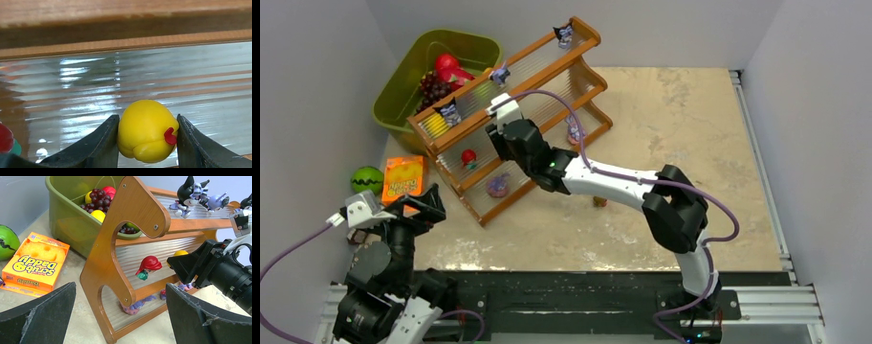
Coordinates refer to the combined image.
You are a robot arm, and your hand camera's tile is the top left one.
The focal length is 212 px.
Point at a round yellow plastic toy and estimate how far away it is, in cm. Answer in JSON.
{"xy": [146, 131], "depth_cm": 11.1}
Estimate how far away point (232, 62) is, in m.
0.301
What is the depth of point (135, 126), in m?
0.115
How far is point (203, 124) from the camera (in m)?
0.322
